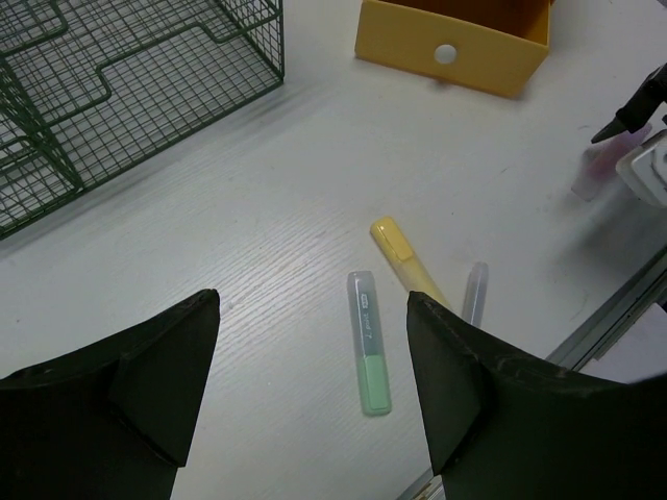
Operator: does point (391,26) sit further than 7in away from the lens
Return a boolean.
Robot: True
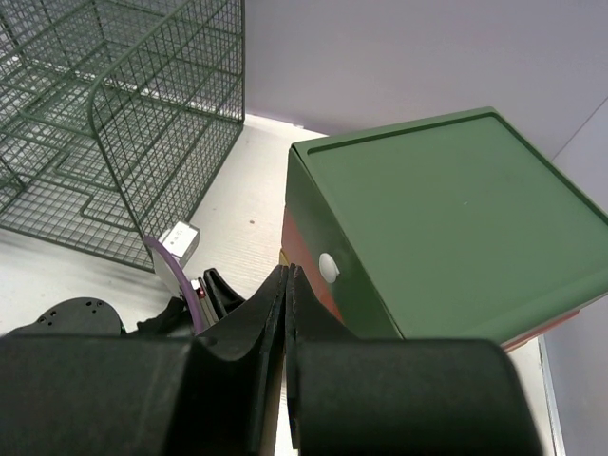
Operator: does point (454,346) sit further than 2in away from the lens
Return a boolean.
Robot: False
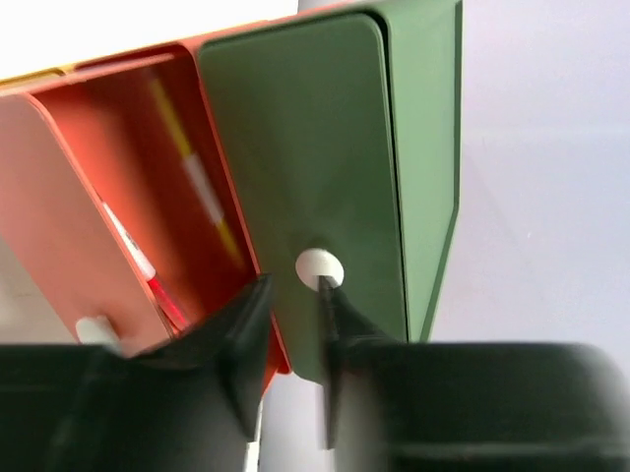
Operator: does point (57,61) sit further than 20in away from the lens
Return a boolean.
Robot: False
